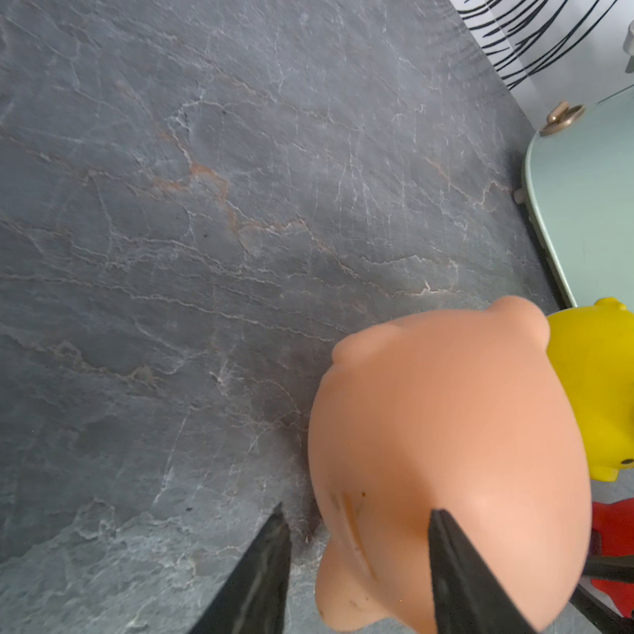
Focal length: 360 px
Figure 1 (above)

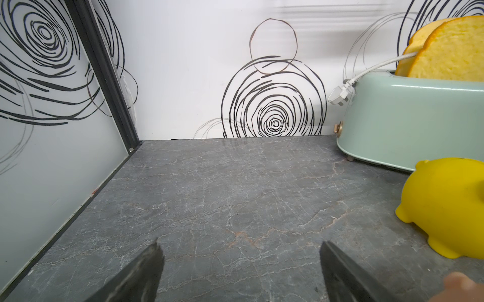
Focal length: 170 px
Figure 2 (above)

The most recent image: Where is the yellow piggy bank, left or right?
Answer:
right
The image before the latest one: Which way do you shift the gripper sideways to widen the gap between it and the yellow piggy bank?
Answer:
left
